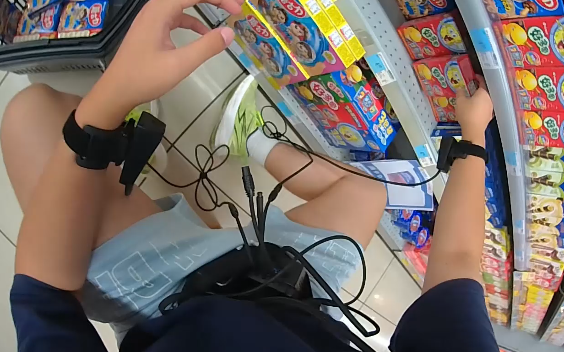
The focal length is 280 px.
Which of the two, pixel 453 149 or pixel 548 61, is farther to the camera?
pixel 453 149

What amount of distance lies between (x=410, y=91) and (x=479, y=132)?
23.4 cm

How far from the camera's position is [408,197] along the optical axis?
834 mm

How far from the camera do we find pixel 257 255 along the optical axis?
1.186 feet

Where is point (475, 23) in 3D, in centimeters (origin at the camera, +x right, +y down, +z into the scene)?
(30.0, -25.5, 32.4)

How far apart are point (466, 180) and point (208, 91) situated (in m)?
0.74

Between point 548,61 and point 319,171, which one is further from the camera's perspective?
point 319,171

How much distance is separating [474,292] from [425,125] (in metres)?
0.48

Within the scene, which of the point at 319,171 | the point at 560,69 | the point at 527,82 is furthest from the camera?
the point at 319,171

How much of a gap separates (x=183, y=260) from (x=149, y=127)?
0.613ft

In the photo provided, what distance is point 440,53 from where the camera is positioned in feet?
1.70

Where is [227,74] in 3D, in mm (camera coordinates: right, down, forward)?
(-182, -324, 857)

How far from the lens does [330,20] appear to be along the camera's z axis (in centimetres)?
48.9

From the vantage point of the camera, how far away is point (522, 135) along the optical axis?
1.345ft

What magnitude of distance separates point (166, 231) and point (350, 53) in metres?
0.46

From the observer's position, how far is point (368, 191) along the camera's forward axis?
0.66 metres

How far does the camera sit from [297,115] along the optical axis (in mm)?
862

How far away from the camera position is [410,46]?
1.844 ft

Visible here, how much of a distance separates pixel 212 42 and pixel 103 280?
28.5cm

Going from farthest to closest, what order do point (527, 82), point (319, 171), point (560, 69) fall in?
point (319, 171)
point (527, 82)
point (560, 69)

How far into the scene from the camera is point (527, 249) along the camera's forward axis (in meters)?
0.65

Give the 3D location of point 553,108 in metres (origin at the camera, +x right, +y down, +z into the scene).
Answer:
(0.472, -0.129, 0.310)
